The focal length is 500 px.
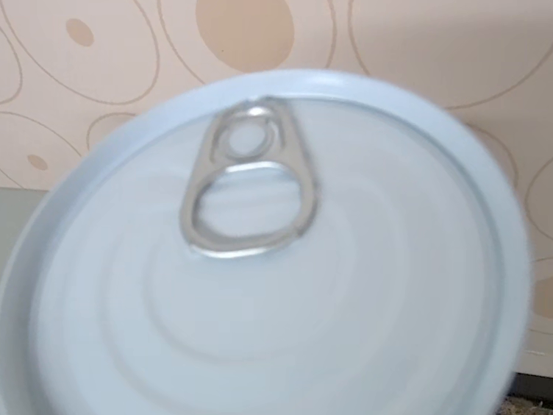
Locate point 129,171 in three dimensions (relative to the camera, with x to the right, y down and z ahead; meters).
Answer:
(-0.028, -0.006, 0.097)

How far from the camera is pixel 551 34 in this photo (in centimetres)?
26.1

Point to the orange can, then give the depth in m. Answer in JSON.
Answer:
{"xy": [259, 324], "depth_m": 0.071}

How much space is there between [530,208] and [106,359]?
0.34m

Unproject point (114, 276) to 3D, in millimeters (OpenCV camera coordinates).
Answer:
(-28, 11, 82)

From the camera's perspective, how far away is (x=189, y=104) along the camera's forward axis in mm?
105

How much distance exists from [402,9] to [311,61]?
2.27 inches

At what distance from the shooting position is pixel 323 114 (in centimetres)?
9.6

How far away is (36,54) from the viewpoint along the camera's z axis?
35.6 cm

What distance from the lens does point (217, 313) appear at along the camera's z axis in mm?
73

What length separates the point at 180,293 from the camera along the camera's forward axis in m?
0.08

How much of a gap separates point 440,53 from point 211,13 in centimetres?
12.9

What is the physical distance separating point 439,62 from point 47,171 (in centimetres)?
34.4

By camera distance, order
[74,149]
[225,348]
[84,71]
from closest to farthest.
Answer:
[225,348] < [84,71] < [74,149]

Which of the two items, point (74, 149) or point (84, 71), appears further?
point (74, 149)

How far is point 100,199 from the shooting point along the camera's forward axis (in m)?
0.09

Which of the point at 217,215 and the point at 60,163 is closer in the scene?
the point at 217,215

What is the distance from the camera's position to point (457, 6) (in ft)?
0.86
